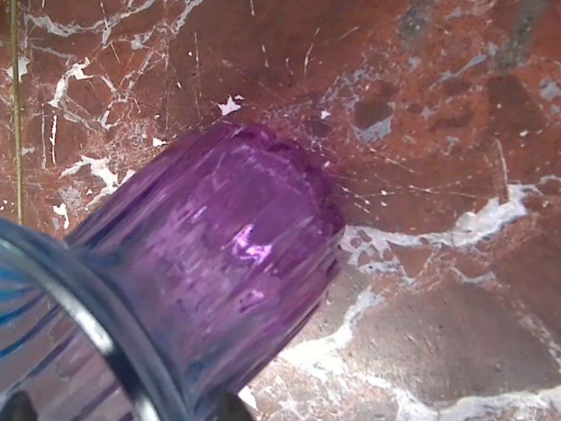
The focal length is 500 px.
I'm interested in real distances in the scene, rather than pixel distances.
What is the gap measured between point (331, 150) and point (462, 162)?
0.06m

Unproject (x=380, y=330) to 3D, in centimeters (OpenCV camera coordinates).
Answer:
(4.6, 5.6, 30.2)

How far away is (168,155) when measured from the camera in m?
0.28

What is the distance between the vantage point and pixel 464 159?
27.7cm

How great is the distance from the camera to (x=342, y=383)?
0.31 metres

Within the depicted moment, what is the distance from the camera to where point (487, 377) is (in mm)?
297

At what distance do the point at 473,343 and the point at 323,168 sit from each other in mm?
103

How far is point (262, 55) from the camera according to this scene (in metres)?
0.28

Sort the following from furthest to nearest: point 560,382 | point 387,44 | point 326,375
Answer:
point 326,375 > point 560,382 > point 387,44

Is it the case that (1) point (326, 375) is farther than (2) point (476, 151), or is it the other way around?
(1) point (326, 375)

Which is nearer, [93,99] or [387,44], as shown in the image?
[387,44]

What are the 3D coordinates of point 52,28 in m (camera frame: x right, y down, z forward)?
(-0.150, -0.114, 0.299)

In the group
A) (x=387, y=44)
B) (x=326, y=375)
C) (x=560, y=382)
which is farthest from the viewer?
(x=326, y=375)

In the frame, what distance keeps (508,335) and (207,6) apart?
8.41 inches

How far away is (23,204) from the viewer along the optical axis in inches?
13.00

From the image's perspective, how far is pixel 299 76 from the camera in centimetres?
28.0

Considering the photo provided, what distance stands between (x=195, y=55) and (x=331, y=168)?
96mm

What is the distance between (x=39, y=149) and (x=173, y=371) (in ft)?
0.94

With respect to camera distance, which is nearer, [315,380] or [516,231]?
[516,231]

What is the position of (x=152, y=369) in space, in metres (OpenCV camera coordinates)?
(-0.020, 0.023, 0.079)

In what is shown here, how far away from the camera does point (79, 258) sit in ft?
0.27

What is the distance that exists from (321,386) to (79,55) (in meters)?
0.23

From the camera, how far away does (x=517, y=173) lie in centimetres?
27.5
